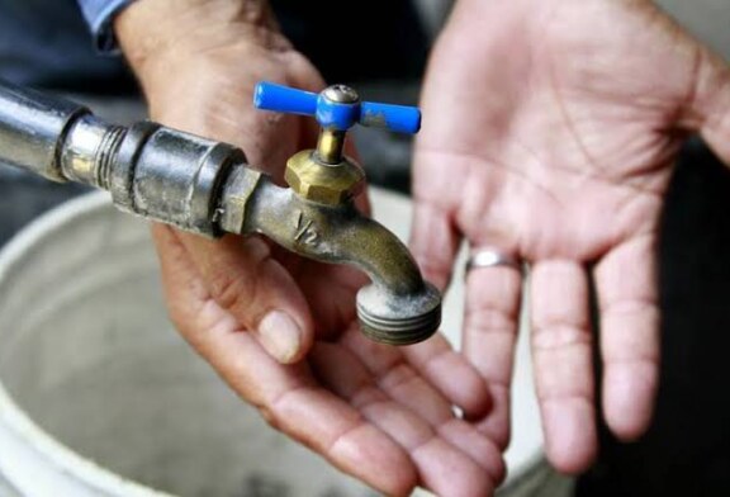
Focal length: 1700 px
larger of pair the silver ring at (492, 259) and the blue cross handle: The blue cross handle.
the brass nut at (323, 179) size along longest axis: 2.3 cm.
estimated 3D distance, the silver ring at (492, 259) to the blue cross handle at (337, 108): 20.6 cm.
